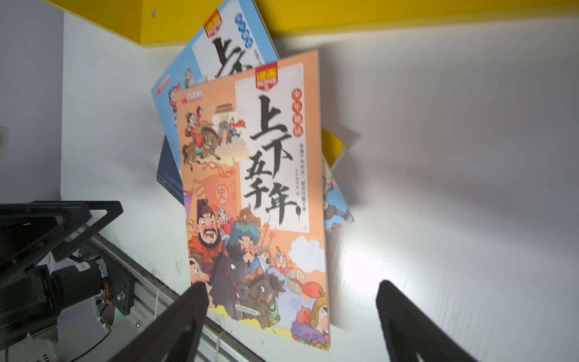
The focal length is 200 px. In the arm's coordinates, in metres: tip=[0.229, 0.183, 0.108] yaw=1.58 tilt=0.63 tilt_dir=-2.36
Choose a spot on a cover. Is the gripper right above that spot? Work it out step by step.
Cover: pixel (250, 137)
Going straight down, the gripper lands at: (341, 234)
Error right in the image ≈ -0.082 m
Error up in the image ≈ 0.084 m
Image right, in the arm's axes = (cos(yaw), sin(yaw)) = (cos(1.58), sin(1.58)) = (-0.009, 1.000)
Image up, in the arm's axes = (-sin(yaw), cos(yaw)) = (-1.000, -0.009)
Move = error right · image right + error up · image up = -0.082 · (-0.009, 1.000) + 0.084 · (-1.000, -0.009) = (-0.083, -0.083) m
New position = tip + move = (0.229, 0.183) + (-0.083, -0.083) = (0.146, 0.100) m
Distance to move = √((-0.083)² + (-0.083)²) = 0.117 m
Lined up (within 0.02 m)? 0.117 ≥ 0.02, so no
